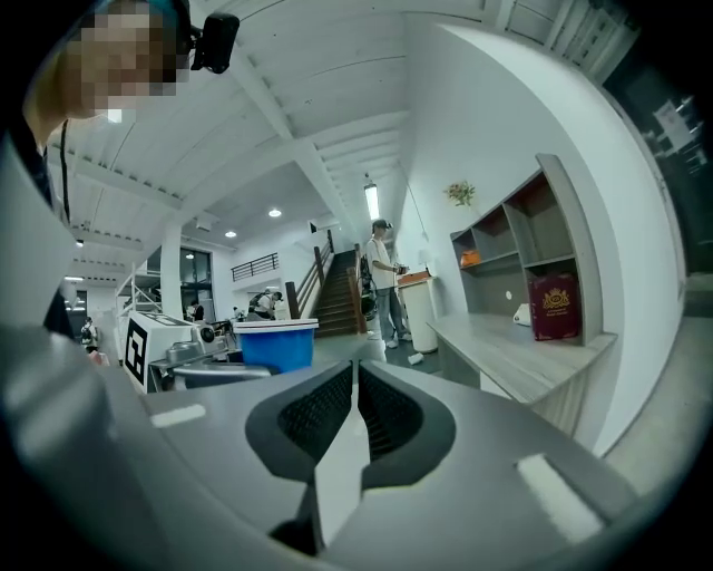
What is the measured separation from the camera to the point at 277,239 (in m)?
4.195

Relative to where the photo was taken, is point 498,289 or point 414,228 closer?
point 498,289

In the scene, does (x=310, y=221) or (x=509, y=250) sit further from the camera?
(x=310, y=221)

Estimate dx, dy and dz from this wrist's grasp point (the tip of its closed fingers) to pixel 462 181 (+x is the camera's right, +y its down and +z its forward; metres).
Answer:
(0.660, -0.671, 0.749)

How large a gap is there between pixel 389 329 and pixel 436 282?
90.1 centimetres

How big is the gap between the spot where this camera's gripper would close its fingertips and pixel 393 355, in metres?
1.989

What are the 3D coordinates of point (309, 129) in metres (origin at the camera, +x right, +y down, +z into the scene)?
(-0.512, -1.606, 1.402)

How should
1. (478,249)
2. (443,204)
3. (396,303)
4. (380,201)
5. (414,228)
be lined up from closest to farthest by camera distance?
(478,249) → (443,204) → (396,303) → (414,228) → (380,201)

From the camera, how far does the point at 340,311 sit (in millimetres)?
3591

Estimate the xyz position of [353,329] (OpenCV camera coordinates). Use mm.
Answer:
(-75, 994, 3373)

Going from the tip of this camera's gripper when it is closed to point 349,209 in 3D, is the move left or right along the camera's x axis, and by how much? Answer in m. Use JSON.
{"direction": "left", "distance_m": 0.170}

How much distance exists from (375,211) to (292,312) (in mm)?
2644

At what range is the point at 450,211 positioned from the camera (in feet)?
4.239

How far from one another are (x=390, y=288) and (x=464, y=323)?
1243 mm

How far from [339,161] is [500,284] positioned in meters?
2.451

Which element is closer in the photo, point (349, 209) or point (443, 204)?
point (443, 204)

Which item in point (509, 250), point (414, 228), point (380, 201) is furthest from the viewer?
point (380, 201)

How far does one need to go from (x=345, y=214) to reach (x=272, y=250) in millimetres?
2265

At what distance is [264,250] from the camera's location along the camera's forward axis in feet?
14.029

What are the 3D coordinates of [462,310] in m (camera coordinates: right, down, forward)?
(1.026, 0.288, 1.474)

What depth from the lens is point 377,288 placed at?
7.000 feet

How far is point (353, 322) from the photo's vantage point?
11.211 ft

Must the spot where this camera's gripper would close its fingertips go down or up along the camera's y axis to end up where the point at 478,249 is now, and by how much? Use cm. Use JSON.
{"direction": "up", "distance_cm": 23.7}

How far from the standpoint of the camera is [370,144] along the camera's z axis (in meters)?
1.906

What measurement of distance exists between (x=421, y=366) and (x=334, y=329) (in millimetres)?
2371

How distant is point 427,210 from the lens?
183.0 centimetres

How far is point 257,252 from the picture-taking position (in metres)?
4.317
